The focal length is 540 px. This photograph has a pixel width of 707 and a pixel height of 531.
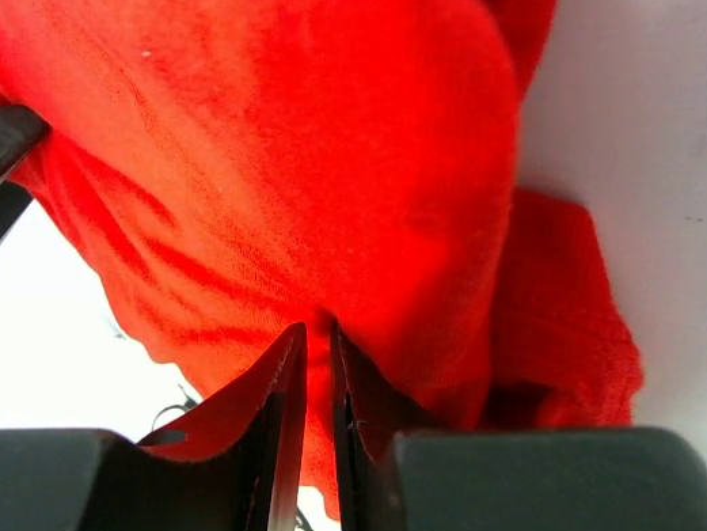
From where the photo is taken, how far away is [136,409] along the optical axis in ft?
2.38

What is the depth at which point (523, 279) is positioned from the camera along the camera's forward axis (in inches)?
4.40

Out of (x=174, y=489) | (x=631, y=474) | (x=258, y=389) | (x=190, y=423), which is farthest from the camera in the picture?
(x=258, y=389)

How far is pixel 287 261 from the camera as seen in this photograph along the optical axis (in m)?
0.14

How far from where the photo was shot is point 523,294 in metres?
0.11

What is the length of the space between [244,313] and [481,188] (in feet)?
0.32

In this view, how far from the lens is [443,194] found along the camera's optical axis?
9.5 centimetres

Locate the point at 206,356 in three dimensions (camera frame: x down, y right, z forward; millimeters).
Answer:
(34, -55, 199)

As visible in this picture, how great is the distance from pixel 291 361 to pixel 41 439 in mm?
89

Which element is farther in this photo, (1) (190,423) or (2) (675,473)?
(1) (190,423)

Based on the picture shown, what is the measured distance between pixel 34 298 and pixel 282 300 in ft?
1.96

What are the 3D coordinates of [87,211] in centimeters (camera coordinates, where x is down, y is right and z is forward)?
(-2.4, -11.6, 22.9)

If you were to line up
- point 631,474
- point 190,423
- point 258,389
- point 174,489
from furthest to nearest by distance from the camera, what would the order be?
point 258,389, point 190,423, point 174,489, point 631,474

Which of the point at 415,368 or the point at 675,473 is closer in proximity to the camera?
the point at 675,473

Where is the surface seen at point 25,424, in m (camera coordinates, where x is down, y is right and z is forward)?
(0.197, -0.409, 0.651)

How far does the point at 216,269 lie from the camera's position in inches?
6.66

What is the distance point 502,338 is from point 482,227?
0.107 ft

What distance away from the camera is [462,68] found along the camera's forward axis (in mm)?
84

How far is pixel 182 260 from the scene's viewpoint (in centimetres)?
18.4

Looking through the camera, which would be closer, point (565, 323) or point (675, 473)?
point (675, 473)

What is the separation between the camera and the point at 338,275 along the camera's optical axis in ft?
0.41
